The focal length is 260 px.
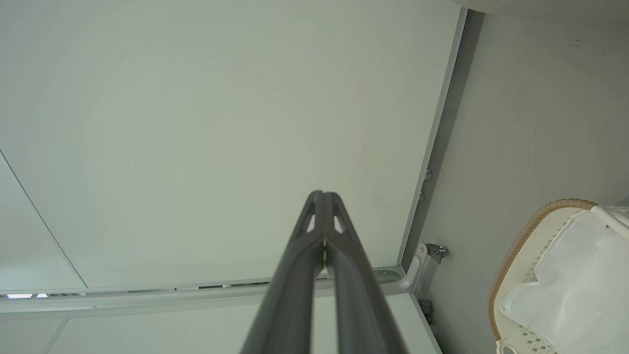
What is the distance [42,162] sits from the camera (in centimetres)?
70.1

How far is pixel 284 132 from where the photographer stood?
75.9 centimetres

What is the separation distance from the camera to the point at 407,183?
88.5 cm

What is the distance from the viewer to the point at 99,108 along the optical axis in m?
0.663

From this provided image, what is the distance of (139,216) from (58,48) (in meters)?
0.487

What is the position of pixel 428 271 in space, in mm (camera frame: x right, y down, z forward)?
(443, 363, 968)

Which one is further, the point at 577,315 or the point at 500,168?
the point at 500,168

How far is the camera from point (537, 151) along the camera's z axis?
21.15 inches

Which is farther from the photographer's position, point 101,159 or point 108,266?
point 108,266

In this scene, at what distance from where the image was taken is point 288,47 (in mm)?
657

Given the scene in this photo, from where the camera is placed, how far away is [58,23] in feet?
1.864

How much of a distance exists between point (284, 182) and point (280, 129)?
173 millimetres

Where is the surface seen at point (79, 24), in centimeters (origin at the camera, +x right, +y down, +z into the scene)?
(-52.0, -34.0, 57.6)

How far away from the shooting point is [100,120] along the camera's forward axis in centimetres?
67.5

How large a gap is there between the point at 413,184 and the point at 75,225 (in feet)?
3.699

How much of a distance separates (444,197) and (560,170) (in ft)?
1.314

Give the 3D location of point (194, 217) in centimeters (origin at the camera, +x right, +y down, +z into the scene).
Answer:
(-39.8, 13.3, 85.4)

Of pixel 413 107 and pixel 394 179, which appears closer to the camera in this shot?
pixel 413 107

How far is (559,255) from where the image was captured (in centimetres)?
38.8

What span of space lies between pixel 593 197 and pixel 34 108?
4.029 ft

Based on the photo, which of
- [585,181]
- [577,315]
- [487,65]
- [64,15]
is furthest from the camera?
[487,65]

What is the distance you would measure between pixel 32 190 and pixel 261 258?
2.400ft

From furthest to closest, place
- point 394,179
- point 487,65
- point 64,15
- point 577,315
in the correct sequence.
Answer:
point 394,179, point 487,65, point 64,15, point 577,315
